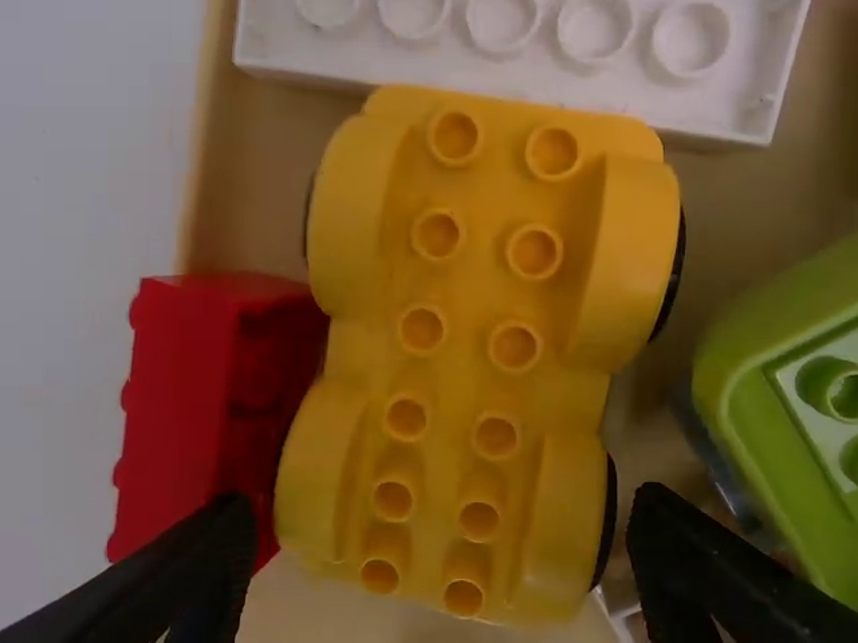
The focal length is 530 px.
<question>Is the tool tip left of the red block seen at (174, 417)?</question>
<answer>no</answer>
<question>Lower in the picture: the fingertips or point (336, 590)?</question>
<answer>point (336, 590)</answer>
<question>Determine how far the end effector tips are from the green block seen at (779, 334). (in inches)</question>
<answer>approximately 2.4 in</answer>
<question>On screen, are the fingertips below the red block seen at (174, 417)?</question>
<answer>yes</answer>
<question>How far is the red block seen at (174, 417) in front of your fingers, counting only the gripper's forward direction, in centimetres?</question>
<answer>approximately 0.6 cm</answer>
